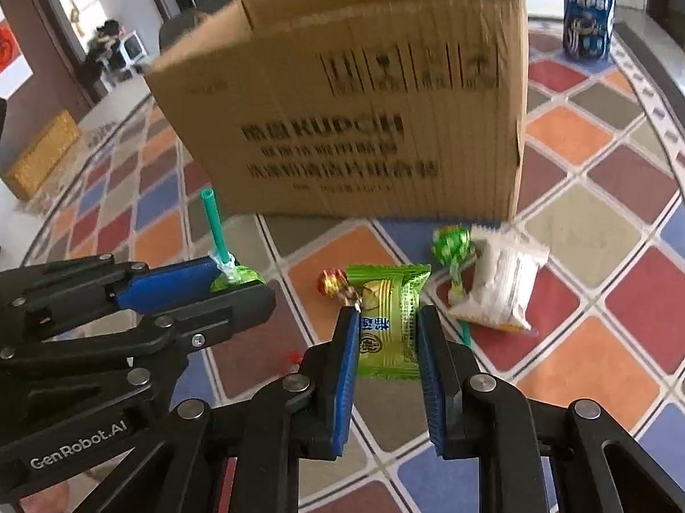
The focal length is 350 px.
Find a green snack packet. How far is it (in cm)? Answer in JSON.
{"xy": [390, 319], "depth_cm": 11.1}
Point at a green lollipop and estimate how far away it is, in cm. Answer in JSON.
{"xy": [229, 271], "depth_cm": 13.6}
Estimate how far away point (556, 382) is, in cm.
15.7
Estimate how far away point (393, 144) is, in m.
0.19
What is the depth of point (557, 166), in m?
0.25
